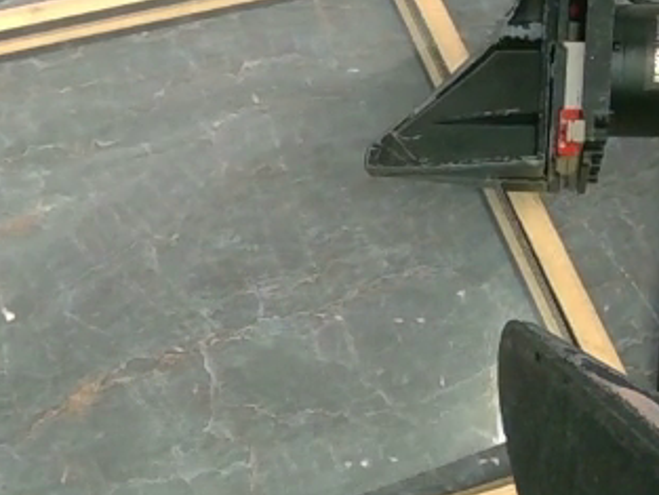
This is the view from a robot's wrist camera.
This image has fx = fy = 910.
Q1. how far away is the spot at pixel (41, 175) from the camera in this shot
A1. 18.5 inches

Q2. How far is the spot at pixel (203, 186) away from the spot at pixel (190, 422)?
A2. 5.0 inches

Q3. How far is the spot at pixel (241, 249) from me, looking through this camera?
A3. 18.2 inches

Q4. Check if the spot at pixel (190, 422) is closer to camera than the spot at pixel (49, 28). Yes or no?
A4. Yes

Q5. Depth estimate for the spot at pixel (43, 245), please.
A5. 17.8 inches

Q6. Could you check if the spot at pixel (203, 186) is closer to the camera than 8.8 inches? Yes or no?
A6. No

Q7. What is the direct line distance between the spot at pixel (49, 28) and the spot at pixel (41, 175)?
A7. 3.8 inches

